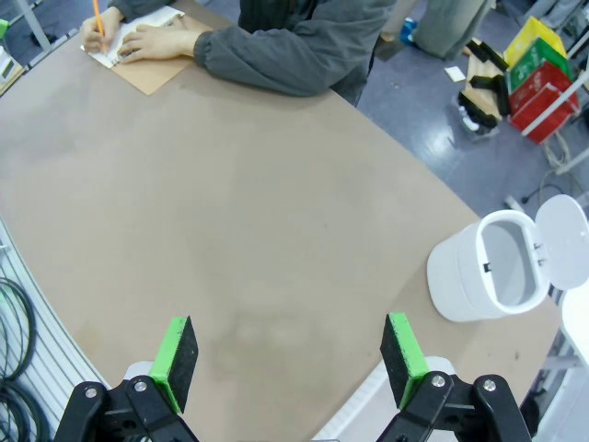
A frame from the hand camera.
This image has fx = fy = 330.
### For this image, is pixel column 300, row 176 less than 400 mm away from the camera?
No.

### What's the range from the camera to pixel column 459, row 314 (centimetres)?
41.8 cm.

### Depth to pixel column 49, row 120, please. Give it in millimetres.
497 mm.

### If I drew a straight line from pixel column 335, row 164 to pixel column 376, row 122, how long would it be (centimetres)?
125.5 cm.

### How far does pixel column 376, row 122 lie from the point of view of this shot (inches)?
64.4 in.

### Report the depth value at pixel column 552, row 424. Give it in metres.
1.069 m.

